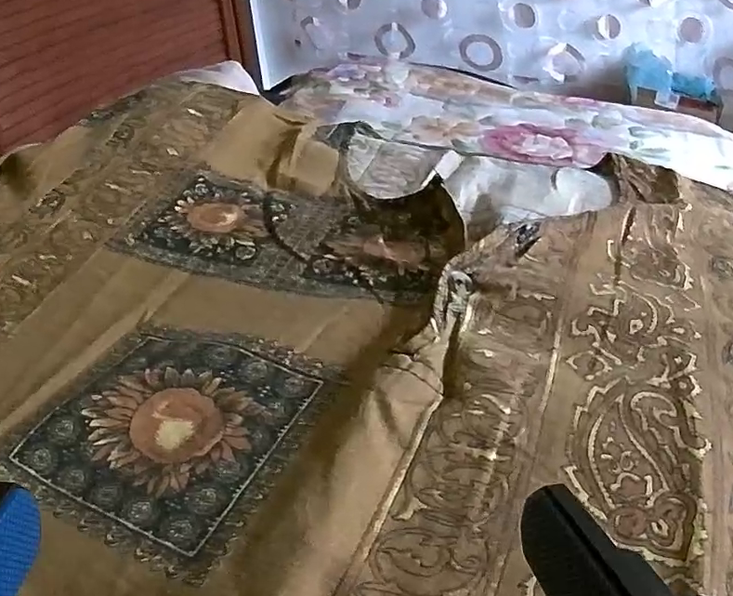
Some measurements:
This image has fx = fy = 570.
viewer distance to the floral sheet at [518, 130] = 112.9 centimetres
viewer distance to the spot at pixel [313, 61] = 215.0 centimetres
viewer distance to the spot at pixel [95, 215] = 33.0 centimetres
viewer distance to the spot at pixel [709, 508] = 17.1 centimetres
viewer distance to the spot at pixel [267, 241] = 31.9 centimetres
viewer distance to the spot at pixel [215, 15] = 116.3 centimetres
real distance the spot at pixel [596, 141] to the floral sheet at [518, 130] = 16.6 centimetres
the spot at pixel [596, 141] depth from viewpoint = 109.3 centimetres
